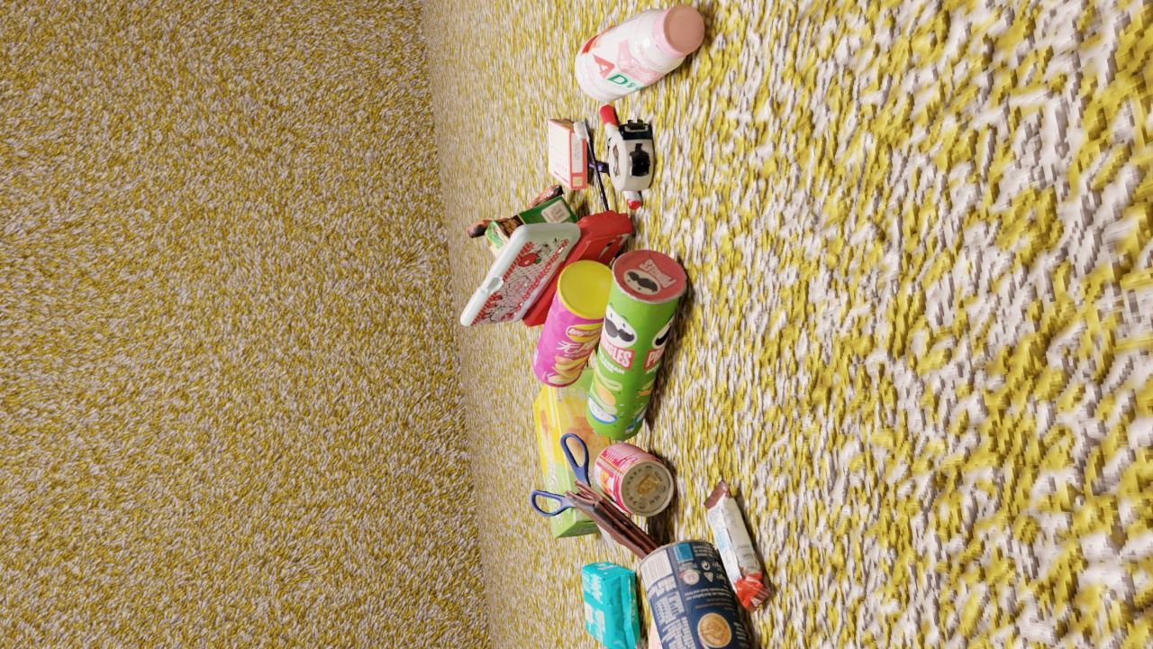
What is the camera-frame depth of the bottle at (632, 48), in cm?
77.1
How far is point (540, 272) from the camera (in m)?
0.94
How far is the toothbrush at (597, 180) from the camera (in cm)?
98.2
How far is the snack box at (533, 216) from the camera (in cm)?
111.0
